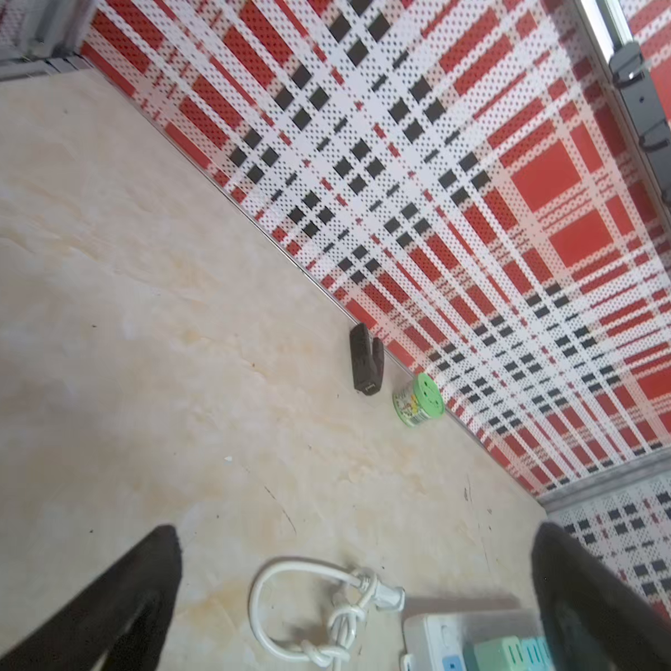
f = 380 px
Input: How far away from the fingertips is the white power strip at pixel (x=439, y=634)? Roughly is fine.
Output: I estimate 0.36 meters.
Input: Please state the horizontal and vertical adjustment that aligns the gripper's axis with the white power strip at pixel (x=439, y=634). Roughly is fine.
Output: Move 0.08 meters right and 0.32 meters down.
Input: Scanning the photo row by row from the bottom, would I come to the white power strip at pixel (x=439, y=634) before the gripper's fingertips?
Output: Yes.
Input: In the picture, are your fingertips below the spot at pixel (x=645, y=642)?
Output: No.
